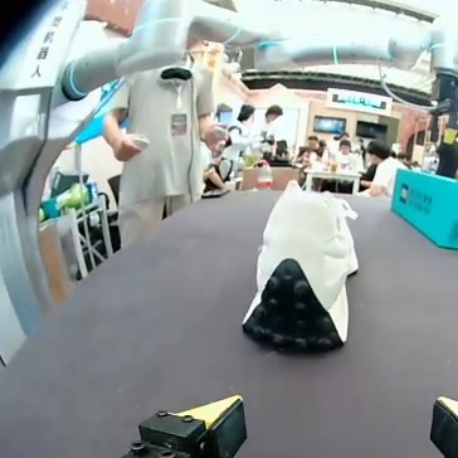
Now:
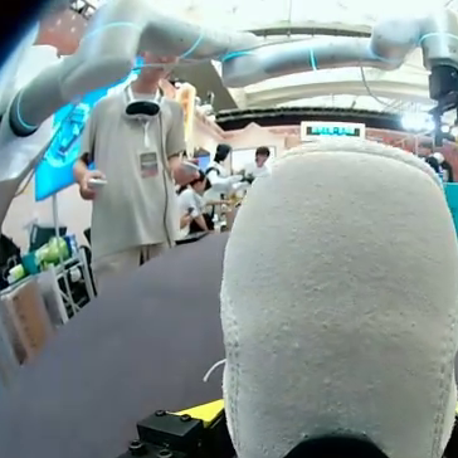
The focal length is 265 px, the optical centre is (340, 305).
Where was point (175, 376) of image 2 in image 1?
[211, 282]
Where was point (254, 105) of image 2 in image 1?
[283, 66]
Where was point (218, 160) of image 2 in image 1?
[241, 119]
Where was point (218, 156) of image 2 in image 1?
[241, 116]
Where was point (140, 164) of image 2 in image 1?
[171, 123]
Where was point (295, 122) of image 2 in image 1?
[321, 88]
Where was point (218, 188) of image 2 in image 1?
[238, 146]
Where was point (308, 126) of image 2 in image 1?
[335, 93]
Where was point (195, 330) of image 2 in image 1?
[223, 259]
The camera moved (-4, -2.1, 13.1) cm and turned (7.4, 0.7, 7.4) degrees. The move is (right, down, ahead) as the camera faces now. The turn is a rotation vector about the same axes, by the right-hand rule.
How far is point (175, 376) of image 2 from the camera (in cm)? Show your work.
Same point in image 1: (211, 282)
Lens distortion: too large to triangulate
Depth ≈ 16.2 cm
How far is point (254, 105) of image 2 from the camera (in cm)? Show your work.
Same point in image 1: (283, 66)
Lens distortion: too large to triangulate
Depth ≈ 486.6 cm
